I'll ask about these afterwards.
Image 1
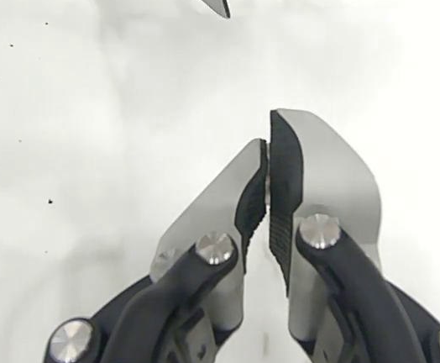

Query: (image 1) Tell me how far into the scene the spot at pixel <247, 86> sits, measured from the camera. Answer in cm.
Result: 20.4 centimetres
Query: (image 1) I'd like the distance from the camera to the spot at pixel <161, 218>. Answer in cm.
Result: 19.5 centimetres
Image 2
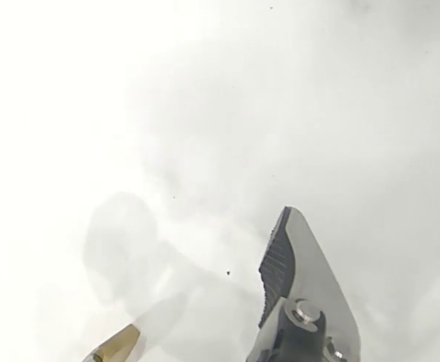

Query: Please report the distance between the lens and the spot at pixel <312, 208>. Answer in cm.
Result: 15.9 centimetres
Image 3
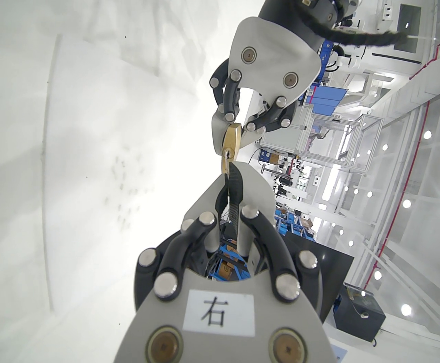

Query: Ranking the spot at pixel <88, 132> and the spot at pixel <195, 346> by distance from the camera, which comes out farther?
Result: The spot at pixel <88, 132>
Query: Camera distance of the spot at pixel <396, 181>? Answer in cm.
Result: 432.9 centimetres
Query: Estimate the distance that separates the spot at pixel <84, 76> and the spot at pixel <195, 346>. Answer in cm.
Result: 21.3 centimetres
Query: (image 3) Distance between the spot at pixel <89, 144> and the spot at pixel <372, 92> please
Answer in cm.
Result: 796.7 centimetres
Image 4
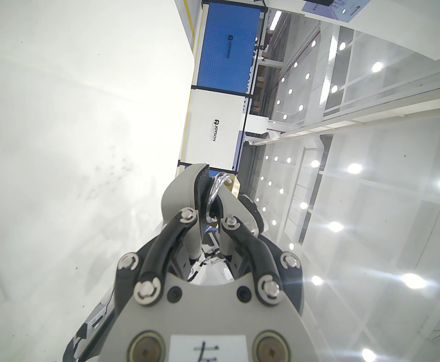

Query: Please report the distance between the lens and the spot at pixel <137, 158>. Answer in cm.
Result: 31.8 centimetres
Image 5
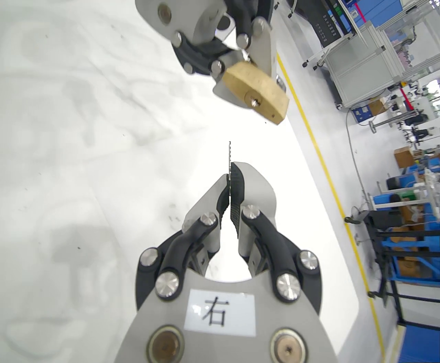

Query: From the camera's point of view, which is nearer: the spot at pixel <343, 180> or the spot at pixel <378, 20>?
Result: The spot at pixel <343, 180>
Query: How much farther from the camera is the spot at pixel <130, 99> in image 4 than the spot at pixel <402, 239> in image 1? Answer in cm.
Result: 6.2 centimetres
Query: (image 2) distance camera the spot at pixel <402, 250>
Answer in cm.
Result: 15.3 centimetres
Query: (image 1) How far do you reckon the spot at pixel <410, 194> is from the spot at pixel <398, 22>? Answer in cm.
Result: 9.6 centimetres
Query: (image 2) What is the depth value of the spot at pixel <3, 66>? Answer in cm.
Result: 20.2 centimetres
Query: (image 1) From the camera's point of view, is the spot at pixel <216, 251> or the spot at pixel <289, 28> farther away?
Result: The spot at pixel <289, 28>
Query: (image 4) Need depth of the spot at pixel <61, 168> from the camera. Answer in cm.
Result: 16.2 centimetres
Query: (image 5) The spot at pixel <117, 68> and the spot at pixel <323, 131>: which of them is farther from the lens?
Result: The spot at pixel <323, 131>
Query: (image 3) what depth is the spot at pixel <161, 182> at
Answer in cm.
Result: 27.3 centimetres
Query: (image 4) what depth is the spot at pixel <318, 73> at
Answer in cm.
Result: 597.3 centimetres
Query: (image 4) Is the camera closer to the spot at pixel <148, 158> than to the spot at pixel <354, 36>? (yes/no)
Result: Yes
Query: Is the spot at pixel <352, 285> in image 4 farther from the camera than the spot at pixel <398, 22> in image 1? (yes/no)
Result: Yes
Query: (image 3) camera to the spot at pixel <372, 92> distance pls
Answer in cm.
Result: 539.2 centimetres
